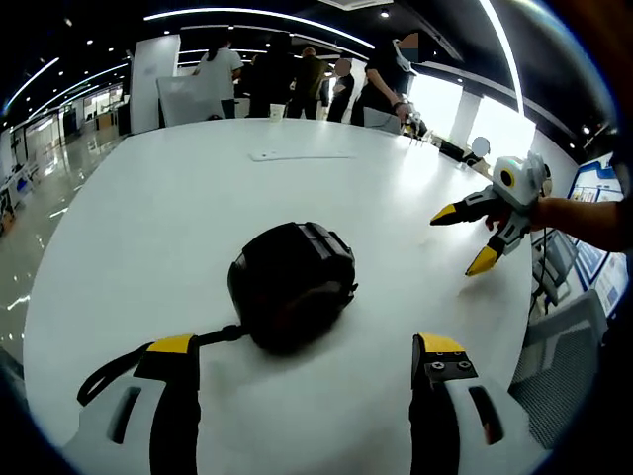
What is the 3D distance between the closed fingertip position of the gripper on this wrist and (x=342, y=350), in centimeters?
6.4

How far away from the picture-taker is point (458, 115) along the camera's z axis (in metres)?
3.619

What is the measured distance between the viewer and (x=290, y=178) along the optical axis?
389 millimetres

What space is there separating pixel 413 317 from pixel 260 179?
332 mm

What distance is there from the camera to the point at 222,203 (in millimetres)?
292

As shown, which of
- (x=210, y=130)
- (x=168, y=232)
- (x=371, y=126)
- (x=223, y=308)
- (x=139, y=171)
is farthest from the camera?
(x=371, y=126)

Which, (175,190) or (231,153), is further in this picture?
(231,153)

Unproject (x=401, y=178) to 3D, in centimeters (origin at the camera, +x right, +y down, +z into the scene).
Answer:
(25.0, -17.7, 53.2)

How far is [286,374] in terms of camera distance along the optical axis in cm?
14.0

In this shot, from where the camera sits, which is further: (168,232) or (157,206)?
(157,206)

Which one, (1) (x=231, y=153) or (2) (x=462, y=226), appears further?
(1) (x=231, y=153)

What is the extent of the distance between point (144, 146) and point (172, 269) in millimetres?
621

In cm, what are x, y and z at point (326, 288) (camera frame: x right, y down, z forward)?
(0.9, 2.9, 12.6)

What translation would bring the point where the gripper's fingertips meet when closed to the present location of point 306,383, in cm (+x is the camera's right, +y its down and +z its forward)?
(-0.8, 5.4, 2.2)

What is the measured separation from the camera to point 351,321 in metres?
0.187

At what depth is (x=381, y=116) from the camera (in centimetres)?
127.1

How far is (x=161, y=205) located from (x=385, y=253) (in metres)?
0.346

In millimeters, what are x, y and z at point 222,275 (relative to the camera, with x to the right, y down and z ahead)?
(-93, 35, 199)

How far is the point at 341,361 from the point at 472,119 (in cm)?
597.8

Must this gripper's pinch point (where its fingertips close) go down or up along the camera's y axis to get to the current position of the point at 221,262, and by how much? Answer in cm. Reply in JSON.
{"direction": "up", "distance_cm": 3.5}

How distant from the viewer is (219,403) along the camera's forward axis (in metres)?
0.110

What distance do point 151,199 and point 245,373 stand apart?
0.317m

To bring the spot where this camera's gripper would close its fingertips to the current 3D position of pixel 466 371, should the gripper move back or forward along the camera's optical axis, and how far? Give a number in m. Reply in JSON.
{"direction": "back", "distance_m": 0.056}

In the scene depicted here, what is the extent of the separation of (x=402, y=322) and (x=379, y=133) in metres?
1.342

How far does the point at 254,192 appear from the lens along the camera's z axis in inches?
12.90

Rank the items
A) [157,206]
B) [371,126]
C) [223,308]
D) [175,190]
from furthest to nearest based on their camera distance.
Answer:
[371,126]
[175,190]
[157,206]
[223,308]

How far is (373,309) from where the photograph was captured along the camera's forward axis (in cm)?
20.0
